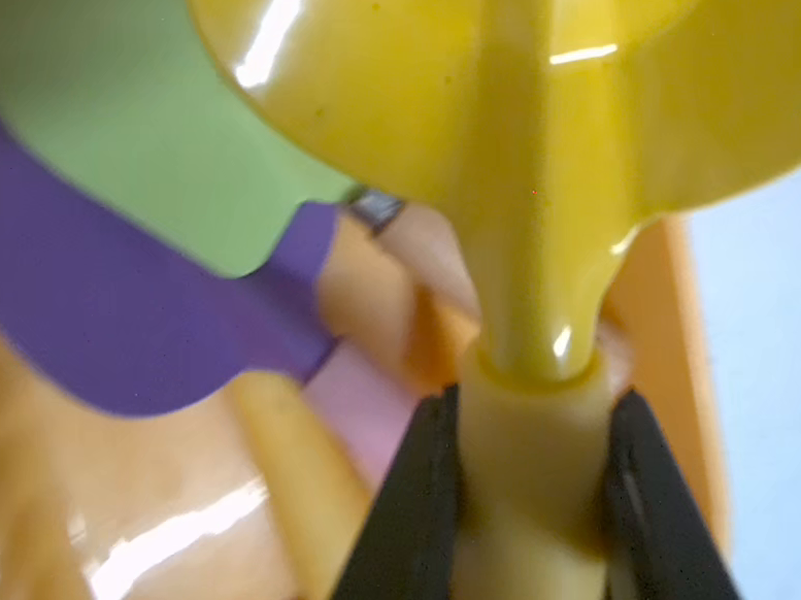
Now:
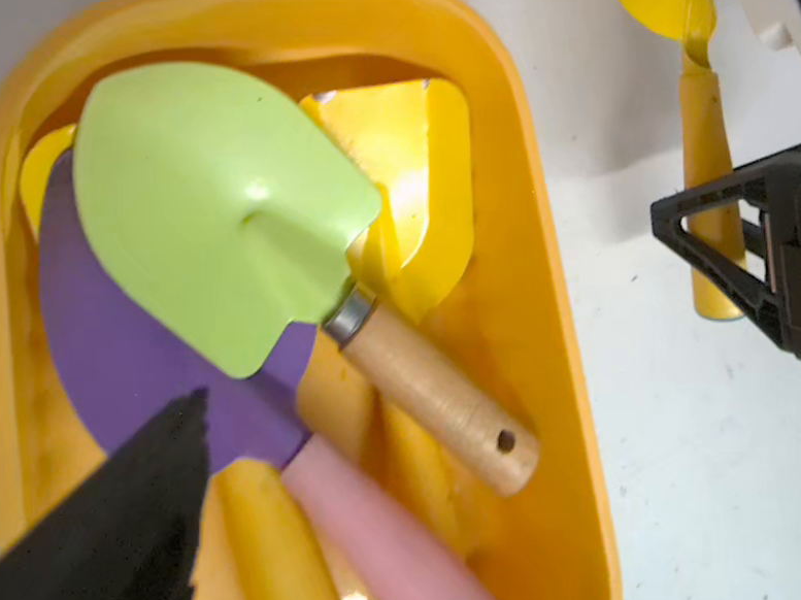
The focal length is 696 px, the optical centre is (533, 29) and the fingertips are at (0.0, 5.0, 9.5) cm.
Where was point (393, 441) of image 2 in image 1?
[444, 345]
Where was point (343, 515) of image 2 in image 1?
[378, 438]
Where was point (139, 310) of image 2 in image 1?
[98, 209]
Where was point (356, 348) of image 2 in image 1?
[392, 237]
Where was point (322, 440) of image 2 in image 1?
[351, 349]
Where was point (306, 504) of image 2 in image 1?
[335, 428]
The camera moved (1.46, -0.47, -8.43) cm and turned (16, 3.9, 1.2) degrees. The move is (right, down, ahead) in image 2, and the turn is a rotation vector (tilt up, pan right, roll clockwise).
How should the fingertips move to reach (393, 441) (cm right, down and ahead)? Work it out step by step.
Same point in image 1: (444, 345)
Lens distortion: small
Without the rotation = (444, 345) rotated by (-16, -3.9, -1.2) degrees = (383, 631)
Parallax in y = 631 - 441 = 190 px
Pixels from centre = 631 - 29 = 602 px
Depth = (focal length · move down - pixels from centre · move ahead) / parallax = (696 · (-0.47) - 602 · (-8.43)) / 190 = (-327.12 - (-5074.86)) / 190 = 4747.74 / 190 = 25.0 cm
Right of the camera ≈ -5.0 cm
Down from the camera ≈ 13.9 cm
From the fingertips = (right, down, depth) - fingertips = (-5.0, 13.9, 25.0) - (0.0, 5.0, 9.5) = (-5.0, 8.9, 15.5) cm
Between the fingers? no
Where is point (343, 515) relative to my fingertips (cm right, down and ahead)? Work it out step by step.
Same point in image 1: (378, 438)
Lens distortion: small
Without the rotation = (378, 438) rotated by (-16, -3.9, -1.2) degrees = (294, 780)
Parallax in y = 780 - 515 = 265 px
Pixels from centre = 780 - 29 = 751 px
Depth = (focal length · move down - pixels from centre · move ahead) / parallax = (696 · (-0.47) - 751 · (-8.43)) / 265 = (-327.12 - (-6330.93)) / 265 = 6003.81 / 265 = 22.7 cm
Right of the camera ≈ -6.2 cm
Down from the camera ≈ 14.9 cm
From the fingertips = (right, down, depth) - fingertips = (-6.2, 14.9, 22.7) - (0.0, 5.0, 9.5) = (-6.2, 9.9, 13.2) cm
Between the fingers? no
